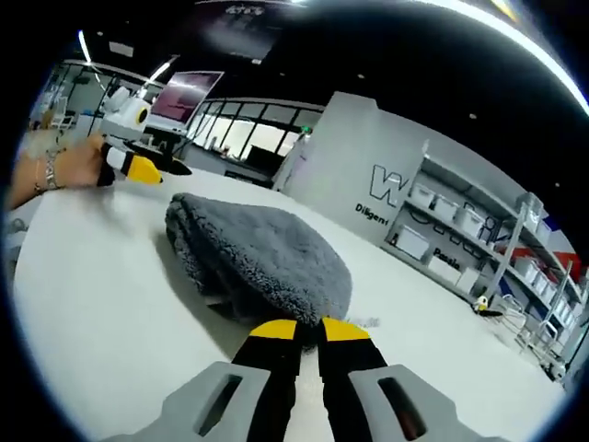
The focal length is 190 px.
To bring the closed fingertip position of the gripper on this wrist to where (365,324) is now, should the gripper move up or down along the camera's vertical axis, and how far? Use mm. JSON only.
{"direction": "down", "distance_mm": 72}

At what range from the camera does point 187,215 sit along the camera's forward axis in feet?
0.519

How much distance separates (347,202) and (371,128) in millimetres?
1217

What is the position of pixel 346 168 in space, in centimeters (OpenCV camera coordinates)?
(58.2, -88.6, 272.7)

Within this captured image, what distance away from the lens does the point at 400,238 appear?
2.116 metres

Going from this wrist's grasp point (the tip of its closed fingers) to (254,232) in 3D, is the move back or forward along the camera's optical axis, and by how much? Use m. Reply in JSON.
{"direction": "forward", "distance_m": 0.056}

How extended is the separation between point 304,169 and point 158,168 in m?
2.781

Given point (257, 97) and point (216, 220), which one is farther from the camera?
point (257, 97)

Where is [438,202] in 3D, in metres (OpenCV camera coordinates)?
(1.497, -0.311, 1.840)

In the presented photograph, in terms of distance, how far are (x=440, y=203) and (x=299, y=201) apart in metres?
1.975

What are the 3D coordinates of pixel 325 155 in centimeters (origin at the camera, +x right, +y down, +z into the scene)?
(28.0, -112.3, 279.6)

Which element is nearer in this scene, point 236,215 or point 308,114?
point 236,215

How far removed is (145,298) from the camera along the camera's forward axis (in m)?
0.107

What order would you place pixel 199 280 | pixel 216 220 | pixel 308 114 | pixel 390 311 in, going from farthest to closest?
pixel 308 114, pixel 390 311, pixel 216 220, pixel 199 280

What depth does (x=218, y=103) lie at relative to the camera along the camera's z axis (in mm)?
4717

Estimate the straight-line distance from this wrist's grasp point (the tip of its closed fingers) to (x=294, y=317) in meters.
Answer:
0.023

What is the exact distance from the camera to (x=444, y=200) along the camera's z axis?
1803 mm

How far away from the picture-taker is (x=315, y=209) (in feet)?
9.496

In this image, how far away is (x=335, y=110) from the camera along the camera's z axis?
8.828 ft

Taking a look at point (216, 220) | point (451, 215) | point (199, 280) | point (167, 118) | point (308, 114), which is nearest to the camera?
point (199, 280)

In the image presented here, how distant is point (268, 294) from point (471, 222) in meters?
2.315

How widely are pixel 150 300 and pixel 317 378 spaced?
0.146 meters

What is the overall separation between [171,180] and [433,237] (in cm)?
279.5

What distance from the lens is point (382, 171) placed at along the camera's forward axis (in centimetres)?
256.9

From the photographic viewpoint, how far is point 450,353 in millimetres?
218

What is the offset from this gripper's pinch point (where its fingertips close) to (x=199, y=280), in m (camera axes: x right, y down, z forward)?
(-0.098, -0.014, 0.009)

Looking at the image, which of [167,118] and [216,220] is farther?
[167,118]
